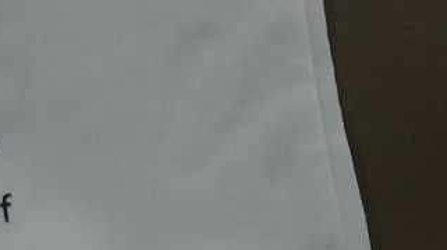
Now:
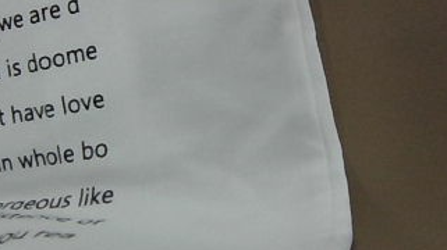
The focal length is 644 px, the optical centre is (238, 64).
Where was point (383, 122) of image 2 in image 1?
[397, 31]
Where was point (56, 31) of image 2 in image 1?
out of view
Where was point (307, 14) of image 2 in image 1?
out of view
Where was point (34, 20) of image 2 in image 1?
out of view
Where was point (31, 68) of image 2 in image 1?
out of view
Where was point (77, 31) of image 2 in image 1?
out of view
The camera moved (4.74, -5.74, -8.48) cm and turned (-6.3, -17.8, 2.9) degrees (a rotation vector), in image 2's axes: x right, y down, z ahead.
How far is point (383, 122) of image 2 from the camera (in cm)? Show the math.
Same point in image 1: (397, 31)
Lens distortion: small
Corrected for the turn = (397, 31) rotated by (6.3, 17.8, -2.9) degrees = (635, -66)
Shift in x = 635 - 383 = 252 px
Pixels from centre = 635 - 238 = 397 px
Depth = (focal length · move right - pixels from centre · move ahead) / shift = (644 · 4.74 - 397 · (-8.48)) / 252 = (3052.56 - (-3366.56)) / 252 = 6419.12 / 252 = 25.5 cm
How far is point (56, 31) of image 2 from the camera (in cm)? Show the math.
Same point in image 1: out of view, so can't triangulate
Estimated depth ≈ 29.8 cm
